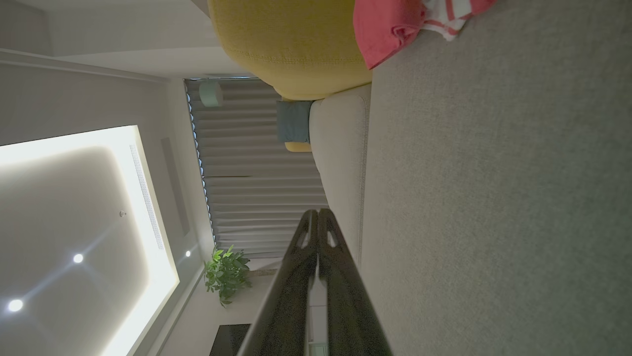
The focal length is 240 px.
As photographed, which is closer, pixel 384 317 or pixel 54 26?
pixel 384 317

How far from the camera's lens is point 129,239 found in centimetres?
278.2

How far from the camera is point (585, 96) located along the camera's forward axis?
0.094 meters

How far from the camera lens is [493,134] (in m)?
0.140

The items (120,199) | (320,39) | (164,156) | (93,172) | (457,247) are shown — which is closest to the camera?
(457,247)

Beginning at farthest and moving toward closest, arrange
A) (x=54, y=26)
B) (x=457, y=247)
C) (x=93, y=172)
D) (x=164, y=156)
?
(x=164, y=156) > (x=93, y=172) > (x=54, y=26) > (x=457, y=247)

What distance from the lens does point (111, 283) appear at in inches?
98.56

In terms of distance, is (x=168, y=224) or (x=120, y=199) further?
(x=168, y=224)

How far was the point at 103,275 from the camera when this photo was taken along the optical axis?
7.904 ft

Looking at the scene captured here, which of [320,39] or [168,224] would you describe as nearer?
[320,39]

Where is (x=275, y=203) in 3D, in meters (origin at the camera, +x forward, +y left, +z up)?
(4.127, 0.690, -0.097)

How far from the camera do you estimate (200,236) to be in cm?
423.3

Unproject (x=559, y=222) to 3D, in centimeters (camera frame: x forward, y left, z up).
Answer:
(10.8, -11.2, -1.2)

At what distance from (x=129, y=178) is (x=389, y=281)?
3414 mm

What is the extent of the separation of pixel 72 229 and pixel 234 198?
2151 mm

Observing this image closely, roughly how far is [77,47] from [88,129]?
82.4cm

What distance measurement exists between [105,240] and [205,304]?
60.99 inches

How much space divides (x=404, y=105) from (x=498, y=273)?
0.571 ft

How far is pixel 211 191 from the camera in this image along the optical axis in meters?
3.987

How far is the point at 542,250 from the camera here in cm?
11.7

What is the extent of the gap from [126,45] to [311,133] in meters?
1.484

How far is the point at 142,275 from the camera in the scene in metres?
3.002

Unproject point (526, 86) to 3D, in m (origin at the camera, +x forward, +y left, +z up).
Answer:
(0.118, -0.106, 0.056)
